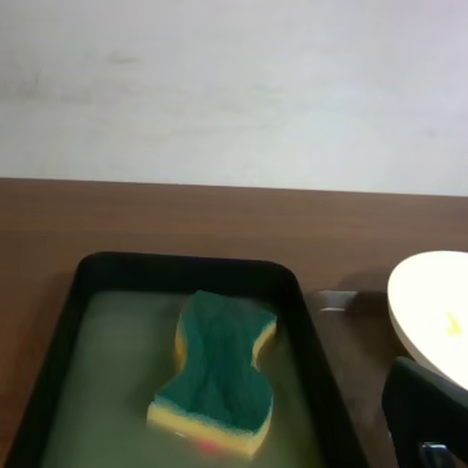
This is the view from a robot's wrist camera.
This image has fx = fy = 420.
(1) How much should the claw move across and up or down to aim at the green-and-yellow sponge at (211, 404)?
[a] right 2cm / down 14cm [b] right 2cm / up 14cm
Solution: a
(2) Going 29cm along the direction the fingers point: short of the green-and-yellow sponge at (211, 404) still?
[a] No [b] Yes
Solution: a
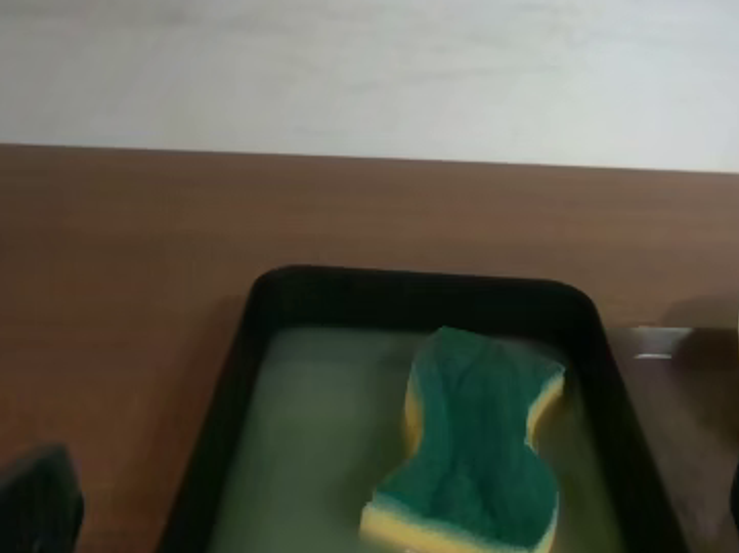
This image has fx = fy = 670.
(3) How much should the claw move across and up or down to aim at the green-and-yellow sponge at (461, 506)?
[a] right 2cm / down 14cm [b] right 2cm / up 14cm
Solution: a
(4) Going 30cm along the direction the fingers point: short of the green-and-yellow sponge at (461, 506) still?
[a] No [b] Yes
Solution: a
